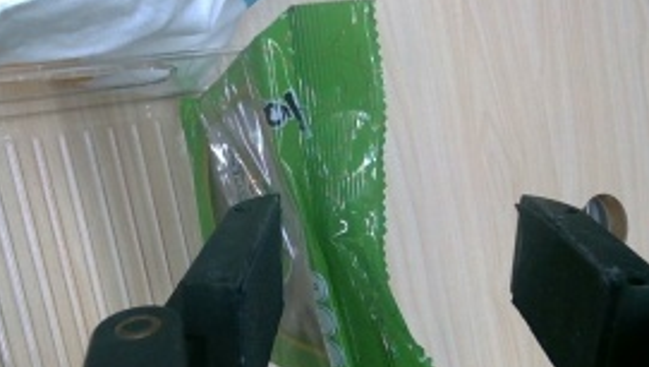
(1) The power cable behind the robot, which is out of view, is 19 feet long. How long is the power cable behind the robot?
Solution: The power cable behind the robot is 19 feet long.
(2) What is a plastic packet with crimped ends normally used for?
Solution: It is normally used to hold a product and keep it clean or fresh.
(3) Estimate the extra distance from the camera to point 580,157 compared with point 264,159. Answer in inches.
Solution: The gap is 7.9 in.
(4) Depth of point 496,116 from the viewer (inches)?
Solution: 12.8 in or so.
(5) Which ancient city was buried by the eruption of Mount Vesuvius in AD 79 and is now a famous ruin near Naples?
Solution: Pompeii was buried by the eruption of Mount Vesuvius in AD 79.
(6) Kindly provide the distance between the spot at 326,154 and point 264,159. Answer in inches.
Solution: Estimated: 0.8 in.
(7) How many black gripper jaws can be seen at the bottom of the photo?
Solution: Two.
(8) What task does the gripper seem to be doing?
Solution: It seems to be reaching down with open jaws, perhaps to pick up the item near it.
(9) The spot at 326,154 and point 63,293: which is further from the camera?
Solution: That would be point 63,293.
